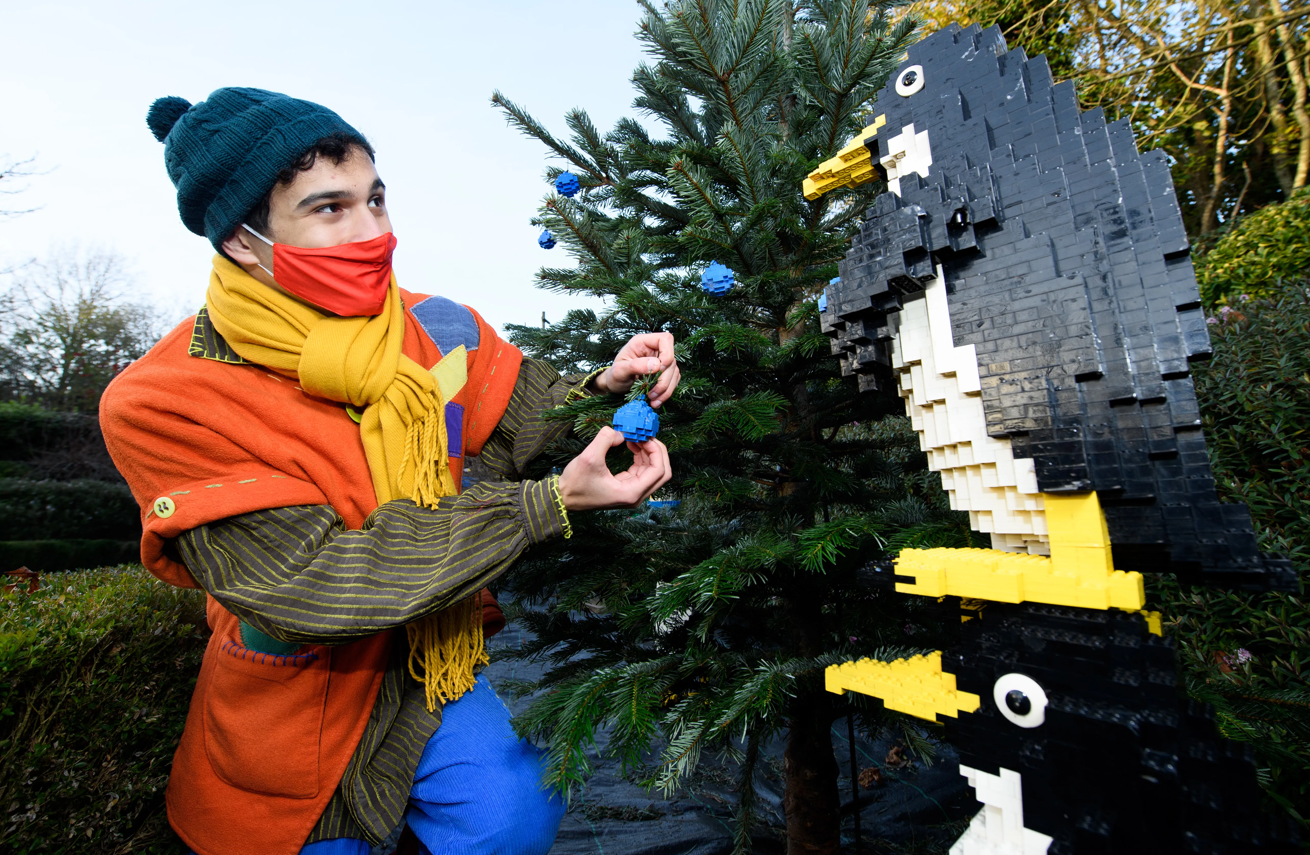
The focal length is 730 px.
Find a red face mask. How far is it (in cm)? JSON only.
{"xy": [335, 274], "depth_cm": 86.5}
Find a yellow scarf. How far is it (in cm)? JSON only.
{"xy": [383, 424], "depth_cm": 86.6}
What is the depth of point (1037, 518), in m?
0.675
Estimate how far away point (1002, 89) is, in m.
0.724
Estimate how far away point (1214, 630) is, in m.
1.168
